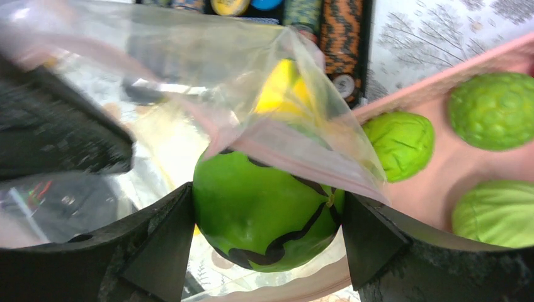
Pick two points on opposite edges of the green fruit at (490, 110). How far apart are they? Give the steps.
Real size ≈ 6.8 cm
Endpoints: (490, 73), (490, 150)
Size in the image = 150 - 73 = 77 px
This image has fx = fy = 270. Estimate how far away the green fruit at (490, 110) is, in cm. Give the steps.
Distance = focal length * real size / size in the image = 270 * 6.8 / 77 = 23.8 cm
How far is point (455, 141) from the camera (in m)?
0.288
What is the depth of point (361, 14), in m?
0.288
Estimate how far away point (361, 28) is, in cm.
28.7
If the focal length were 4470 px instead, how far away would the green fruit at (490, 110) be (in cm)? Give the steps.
Distance = focal length * real size / size in the image = 4470 * 6.8 / 77 = 394.8 cm
